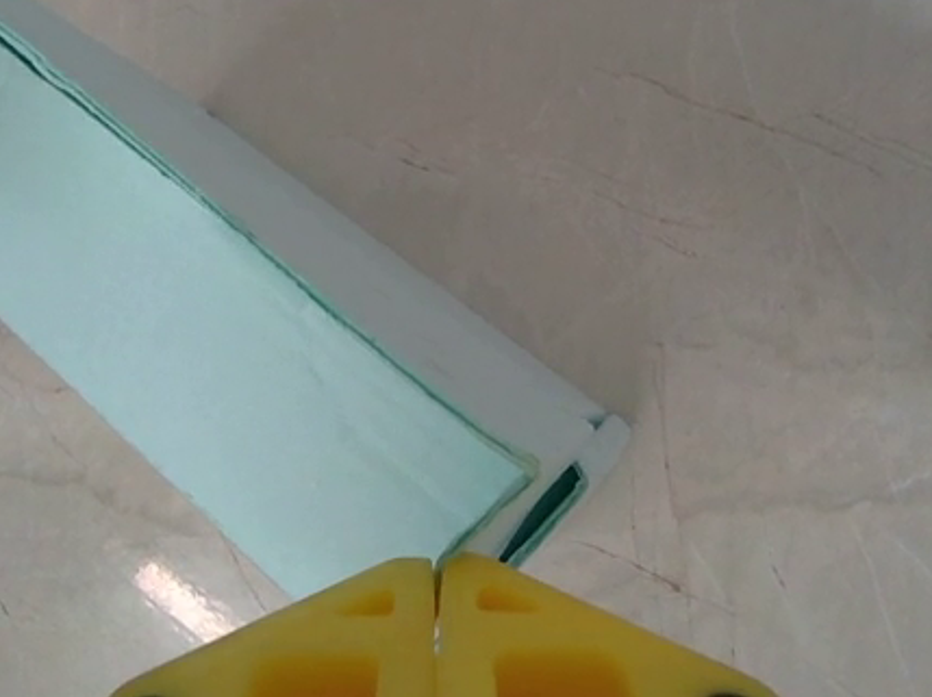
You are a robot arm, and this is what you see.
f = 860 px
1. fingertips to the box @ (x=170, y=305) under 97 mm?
Yep.
